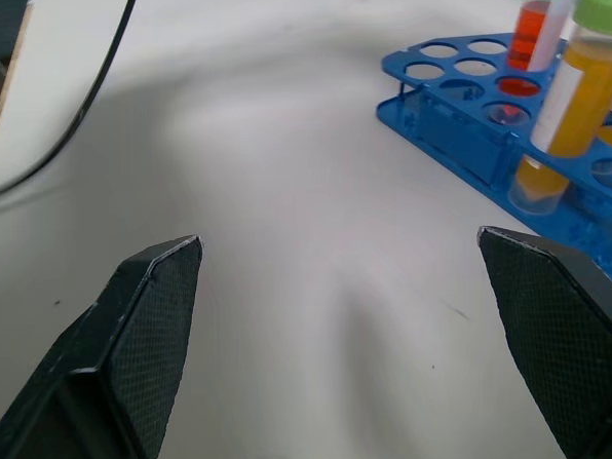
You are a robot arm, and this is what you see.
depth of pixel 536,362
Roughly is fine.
3 inches.
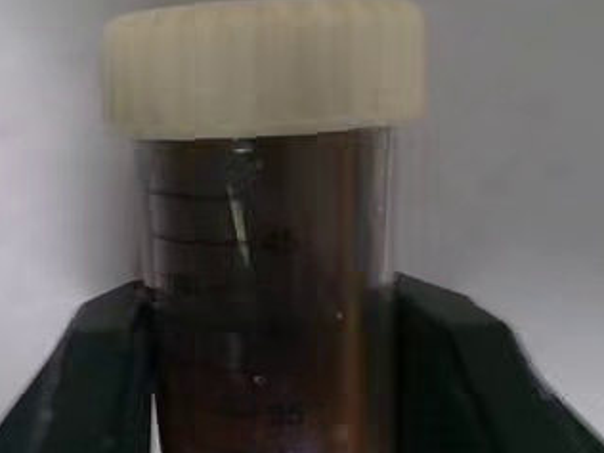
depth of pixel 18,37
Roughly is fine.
4 inches.
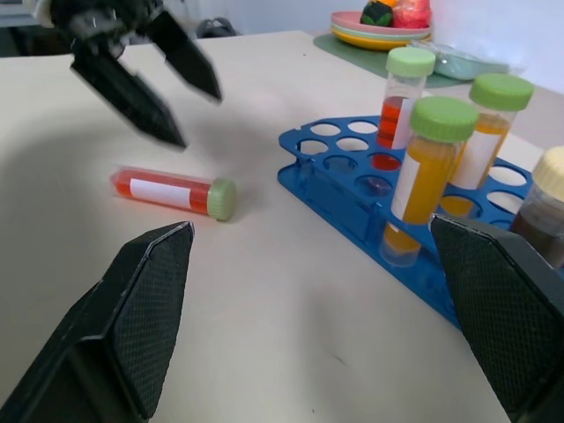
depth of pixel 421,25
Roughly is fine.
26 inches.
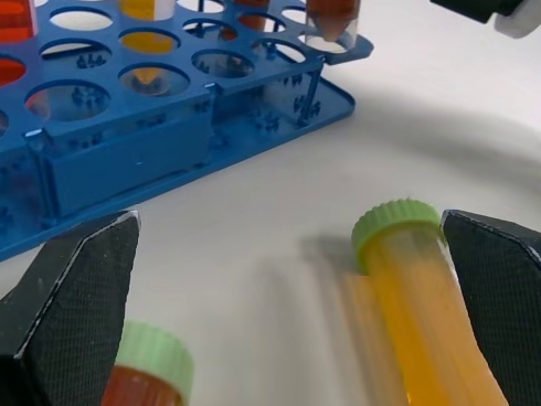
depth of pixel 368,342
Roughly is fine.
6 inches.
